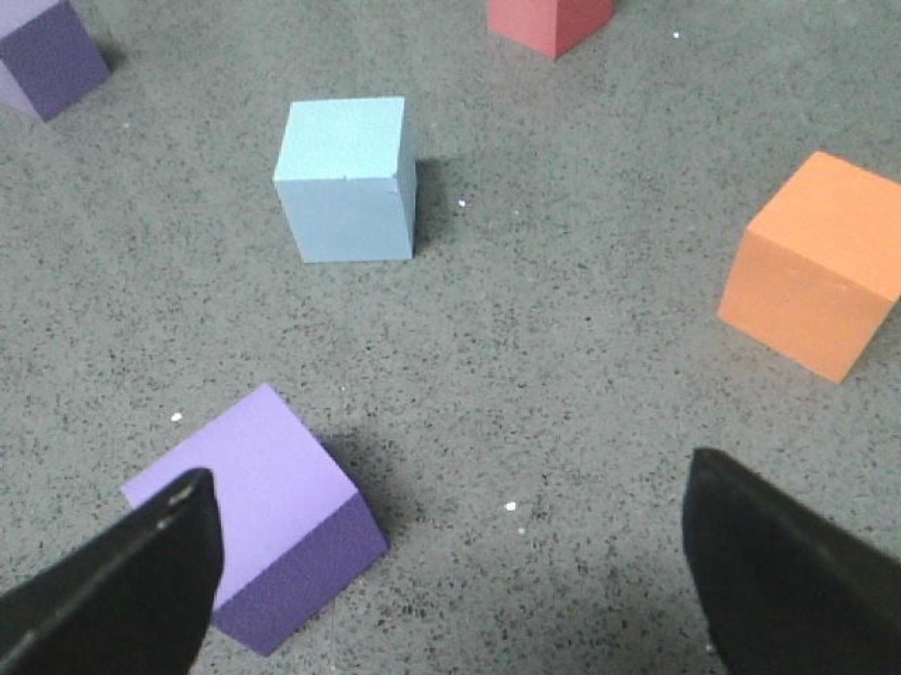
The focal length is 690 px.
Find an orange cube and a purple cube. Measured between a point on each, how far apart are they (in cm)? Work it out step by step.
Orange cube: pixel (813, 266), depth ≈ 27.4 cm
Purple cube: pixel (261, 513), depth ≈ 23.4 cm
Gap in the image plane ≈ 22.3 cm
Depth gap = 27.4 − 23.4 = 4.0 cm
Straight-line distance = √(gap in the image plane² + depth gap²) = √(22.3² + 4.0²) = 22.7 cm
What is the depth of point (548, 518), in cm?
28.6
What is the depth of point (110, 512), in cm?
30.5
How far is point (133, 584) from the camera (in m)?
0.086
